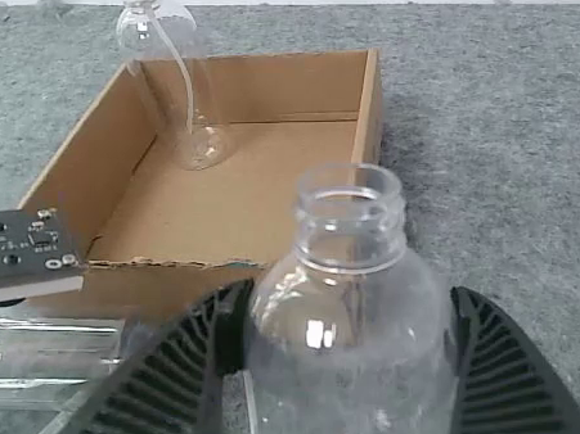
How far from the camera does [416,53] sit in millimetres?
394

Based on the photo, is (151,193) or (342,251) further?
(151,193)

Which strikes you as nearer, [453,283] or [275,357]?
[275,357]

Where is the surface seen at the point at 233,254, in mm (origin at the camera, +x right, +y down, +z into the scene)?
(-28, 19, 299)

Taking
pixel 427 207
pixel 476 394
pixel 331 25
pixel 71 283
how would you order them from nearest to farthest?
pixel 476 394 < pixel 71 283 < pixel 427 207 < pixel 331 25

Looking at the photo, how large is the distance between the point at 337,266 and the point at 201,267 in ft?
0.432

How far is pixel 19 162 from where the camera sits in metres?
0.390

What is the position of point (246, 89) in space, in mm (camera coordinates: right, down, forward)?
(-27, -78, 350)

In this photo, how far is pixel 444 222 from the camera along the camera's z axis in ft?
0.937

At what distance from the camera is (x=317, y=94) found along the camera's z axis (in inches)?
13.51

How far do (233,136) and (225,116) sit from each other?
1.5 cm

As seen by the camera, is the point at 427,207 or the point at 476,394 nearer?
the point at 476,394

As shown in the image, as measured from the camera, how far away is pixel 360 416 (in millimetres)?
110

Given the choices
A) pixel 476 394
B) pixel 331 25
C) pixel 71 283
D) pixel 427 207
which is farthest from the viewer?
pixel 331 25

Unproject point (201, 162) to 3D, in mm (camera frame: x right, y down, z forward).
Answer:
(-53, -33, 350)

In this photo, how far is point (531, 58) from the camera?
36.3 cm

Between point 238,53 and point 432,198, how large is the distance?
21.5 centimetres

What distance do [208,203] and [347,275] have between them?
0.228 metres

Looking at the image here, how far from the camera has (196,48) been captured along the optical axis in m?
0.314

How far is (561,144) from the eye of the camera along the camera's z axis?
0.305 m

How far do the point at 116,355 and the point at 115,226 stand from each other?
93 millimetres

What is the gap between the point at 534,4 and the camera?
0.407 meters
